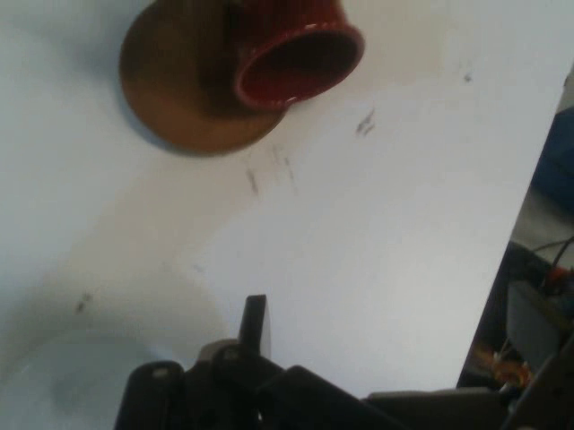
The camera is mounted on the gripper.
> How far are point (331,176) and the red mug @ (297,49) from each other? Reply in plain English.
Best guess: 11.3 centimetres.
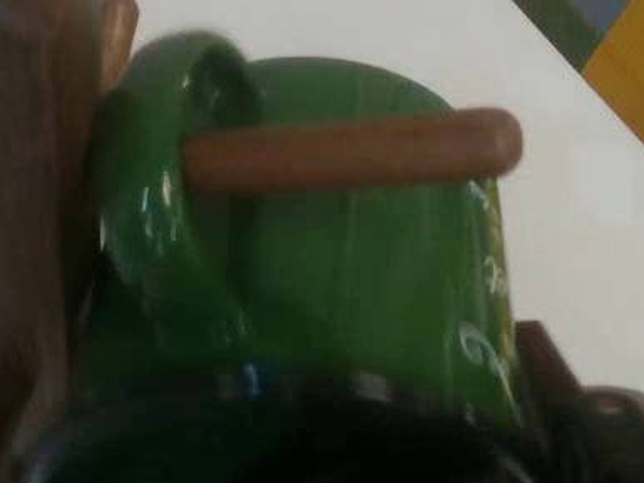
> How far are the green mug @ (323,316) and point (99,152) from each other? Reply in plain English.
Best guess: 4.1 centimetres.
